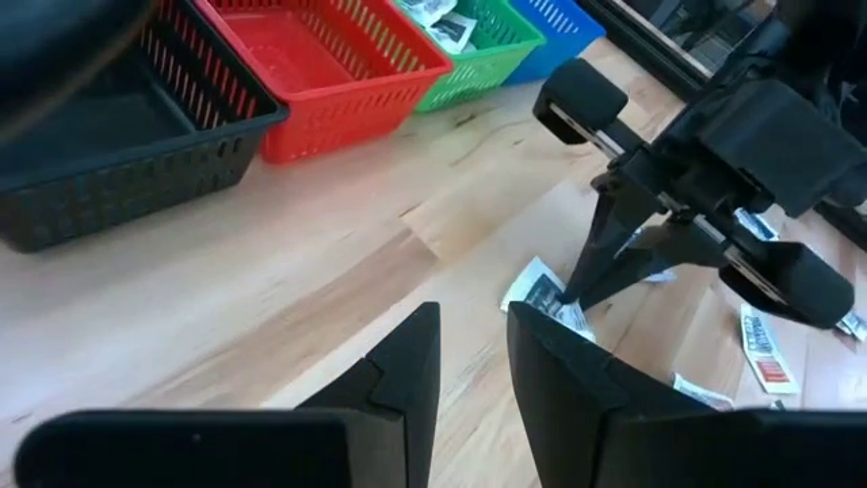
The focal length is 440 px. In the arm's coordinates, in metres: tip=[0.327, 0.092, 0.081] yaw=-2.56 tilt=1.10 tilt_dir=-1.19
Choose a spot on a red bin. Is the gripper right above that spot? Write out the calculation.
Red bin: at (342, 56)
Where the gripper would land: (379, 437)
Gap right in the image: about -0.053 m
Gap up in the image: about 0.235 m
Image right, in the arm's axes = (cos(yaw), sin(yaw)) = (cos(-2.56), sin(-2.56)) = (-0.836, -0.549)
Image up, in the arm's axes = (-sin(yaw), cos(yaw)) = (0.549, -0.836)
Move = gap right * image right + gap up * image up = -0.053 * (-0.836, -0.549) + 0.235 * (0.549, -0.836) = (0.173, -0.167) m
Target = tip + move = (0.327, 0.092) + (0.173, -0.167) = (0.500, -0.075) m
Length of the move = sqrt(0.173^2 + (-0.167)^2) = 0.240 m
Lined up (within 0.02 m)? 0.240 >= 0.02, so no
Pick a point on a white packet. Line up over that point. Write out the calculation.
White packet: at (766, 359)
Where the gripper would land: (379, 437)
Gap right in the image: about 0.269 m
Gap up in the image: about 0.082 m
Image right, in the arm's axes = (cos(yaw), sin(yaw)) = (cos(-2.56), sin(-2.56)) = (-0.836, -0.549)
Image up, in the arm's axes = (-sin(yaw), cos(yaw)) = (0.549, -0.836)
Move = gap right * image right + gap up * image up = 0.269 * (-0.836, -0.549) + 0.082 * (0.549, -0.836) = (-0.180, -0.216) m
Target = tip + move = (0.327, 0.092) + (-0.180, -0.216) = (0.147, -0.124) m
Length of the move = sqrt((-0.180)^2 + (-0.216)^2) = 0.281 m
Lined up to begin with (within 0.02 m)? 0.281 >= 0.02, so no
